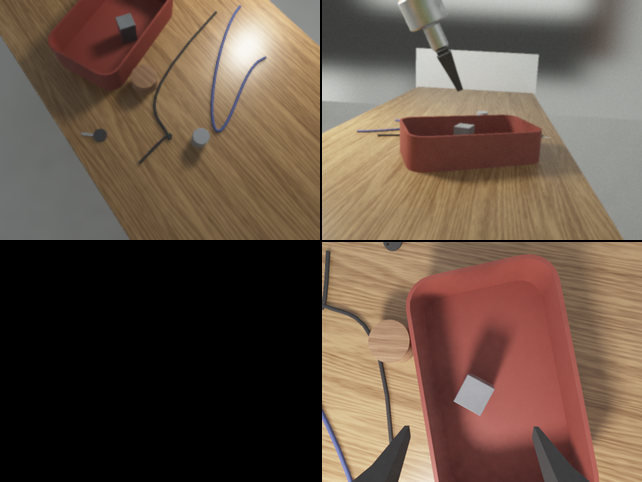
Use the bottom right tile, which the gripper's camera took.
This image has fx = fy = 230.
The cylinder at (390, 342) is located 16.6 centimetres from the end effector's fingertips.
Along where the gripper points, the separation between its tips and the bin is 14.4 centimetres.
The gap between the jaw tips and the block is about 8.4 centimetres.
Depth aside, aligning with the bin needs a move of 4.7 centimetres to the right and 0.2 centimetres up.
